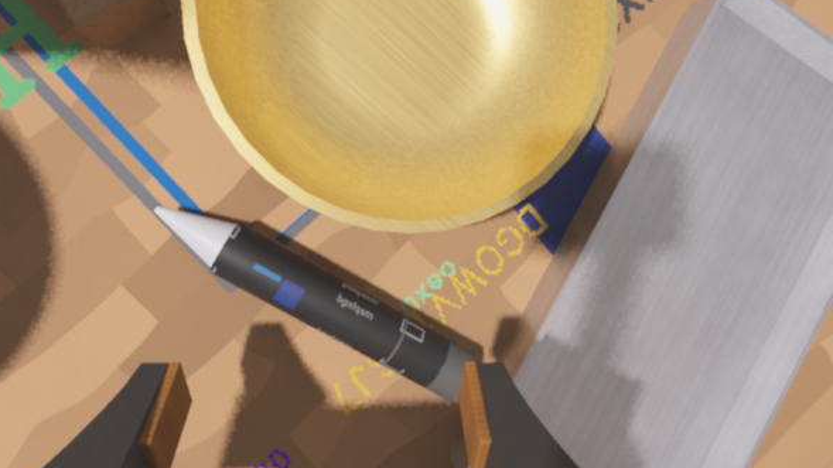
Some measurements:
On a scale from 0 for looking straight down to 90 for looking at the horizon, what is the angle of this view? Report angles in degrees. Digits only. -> 13
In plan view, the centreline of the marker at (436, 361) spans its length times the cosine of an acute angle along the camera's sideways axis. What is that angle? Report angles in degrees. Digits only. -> 31
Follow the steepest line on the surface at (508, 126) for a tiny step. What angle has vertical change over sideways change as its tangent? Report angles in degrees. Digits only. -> 45
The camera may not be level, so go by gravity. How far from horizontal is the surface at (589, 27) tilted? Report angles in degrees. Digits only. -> 70
